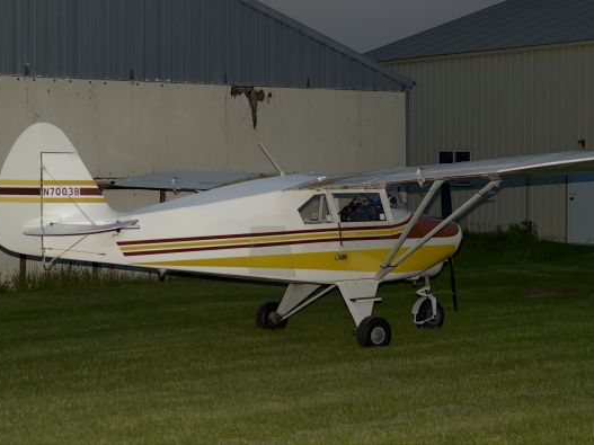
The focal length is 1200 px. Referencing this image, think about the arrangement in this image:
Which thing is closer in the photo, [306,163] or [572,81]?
[306,163]

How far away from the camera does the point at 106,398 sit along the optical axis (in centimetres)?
1193

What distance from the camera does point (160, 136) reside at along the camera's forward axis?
2363cm

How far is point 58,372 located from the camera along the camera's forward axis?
13.6 meters

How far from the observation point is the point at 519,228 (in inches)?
1199

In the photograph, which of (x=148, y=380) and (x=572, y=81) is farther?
(x=572, y=81)

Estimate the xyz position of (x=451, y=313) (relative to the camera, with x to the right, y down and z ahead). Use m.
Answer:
(2.36, 1.39, 18.26)

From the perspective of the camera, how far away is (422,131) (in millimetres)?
34813

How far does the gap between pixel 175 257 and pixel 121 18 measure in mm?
9820

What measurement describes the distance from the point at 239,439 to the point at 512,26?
26.9 metres

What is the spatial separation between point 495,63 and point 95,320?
1810cm

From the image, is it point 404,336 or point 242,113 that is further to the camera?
point 242,113

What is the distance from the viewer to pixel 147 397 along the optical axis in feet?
39.1

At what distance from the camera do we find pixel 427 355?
1443 centimetres

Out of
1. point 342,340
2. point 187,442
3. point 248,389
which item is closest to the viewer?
point 187,442

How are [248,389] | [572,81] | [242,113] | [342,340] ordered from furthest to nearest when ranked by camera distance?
[572,81] > [242,113] > [342,340] > [248,389]

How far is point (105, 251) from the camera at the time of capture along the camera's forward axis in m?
14.3

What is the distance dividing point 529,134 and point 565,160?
1848 centimetres

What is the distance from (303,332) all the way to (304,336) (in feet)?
1.08

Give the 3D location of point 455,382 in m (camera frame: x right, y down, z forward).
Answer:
(1.67, 1.68, 12.59)

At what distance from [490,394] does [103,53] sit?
13.2 meters

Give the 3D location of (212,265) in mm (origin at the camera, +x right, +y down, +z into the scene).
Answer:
(-1034, 524, 14674)

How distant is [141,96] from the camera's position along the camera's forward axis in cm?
2332
